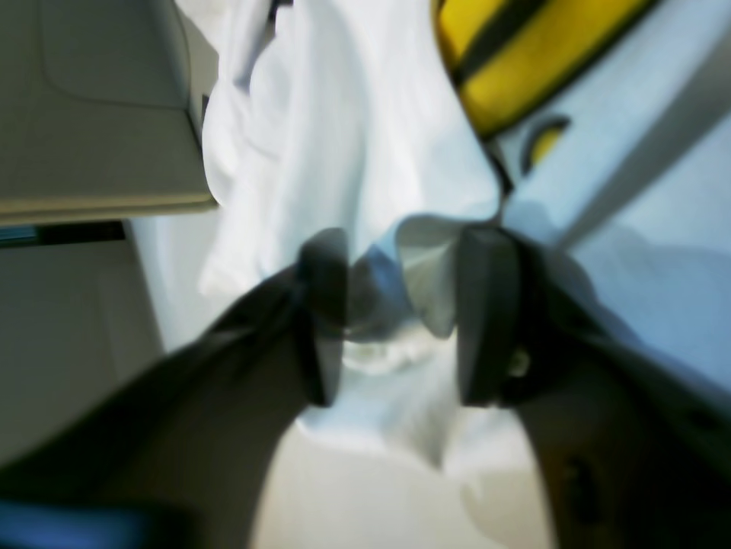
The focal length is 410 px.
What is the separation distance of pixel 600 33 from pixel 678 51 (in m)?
0.015

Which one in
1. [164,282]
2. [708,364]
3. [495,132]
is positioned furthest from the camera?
[164,282]

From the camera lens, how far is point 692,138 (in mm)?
67

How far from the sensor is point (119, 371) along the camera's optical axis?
44.50 inches

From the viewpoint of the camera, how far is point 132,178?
344 millimetres

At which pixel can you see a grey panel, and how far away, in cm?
(53, 98), 35.9 cm

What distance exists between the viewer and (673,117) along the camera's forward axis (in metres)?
0.069

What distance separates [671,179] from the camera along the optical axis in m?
0.072

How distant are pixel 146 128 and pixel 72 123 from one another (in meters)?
0.049

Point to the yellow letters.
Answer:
(518,62)

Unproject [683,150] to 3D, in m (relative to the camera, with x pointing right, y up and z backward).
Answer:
(0.058, 0.023, -0.069)

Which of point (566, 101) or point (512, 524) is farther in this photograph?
point (512, 524)

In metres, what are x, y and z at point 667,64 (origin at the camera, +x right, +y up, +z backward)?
(0.054, 0.038, -0.067)

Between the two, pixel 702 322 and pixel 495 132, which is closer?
pixel 702 322

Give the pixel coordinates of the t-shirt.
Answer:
(412, 258)

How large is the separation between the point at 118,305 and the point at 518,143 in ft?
4.287

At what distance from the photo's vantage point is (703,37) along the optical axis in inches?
2.45

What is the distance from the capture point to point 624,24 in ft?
0.235

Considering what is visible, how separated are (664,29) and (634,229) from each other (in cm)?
3.6

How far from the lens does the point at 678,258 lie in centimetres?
7.3
